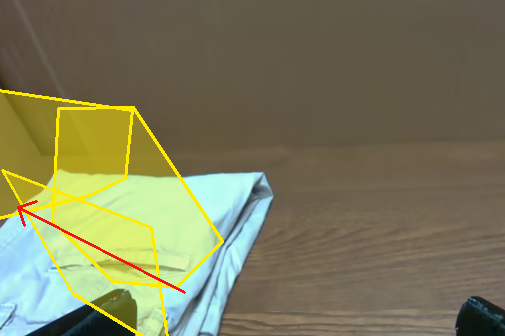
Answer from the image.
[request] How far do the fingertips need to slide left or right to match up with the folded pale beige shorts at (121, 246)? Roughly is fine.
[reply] left 0.17 metres
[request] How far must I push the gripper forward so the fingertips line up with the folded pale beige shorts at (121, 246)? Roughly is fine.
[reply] 0.20 metres
